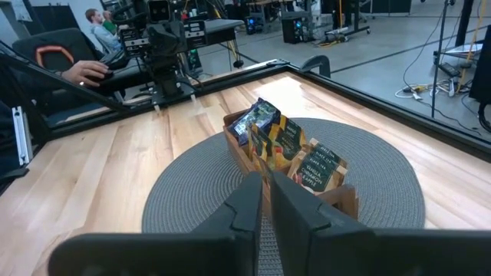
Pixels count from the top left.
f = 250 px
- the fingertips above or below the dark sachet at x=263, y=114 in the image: below
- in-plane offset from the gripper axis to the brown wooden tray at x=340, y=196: 0.082 m to the right, then 0.078 m down
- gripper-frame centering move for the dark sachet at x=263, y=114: 0.019 m to the right, then 0.040 m down
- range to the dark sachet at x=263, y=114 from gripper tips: 0.268 m
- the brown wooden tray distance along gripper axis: 0.106 m
